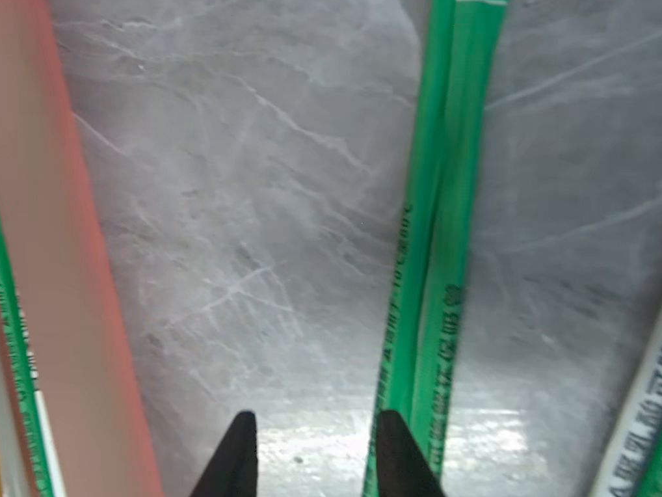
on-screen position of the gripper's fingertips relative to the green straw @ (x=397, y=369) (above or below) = below
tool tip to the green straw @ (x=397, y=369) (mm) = 45
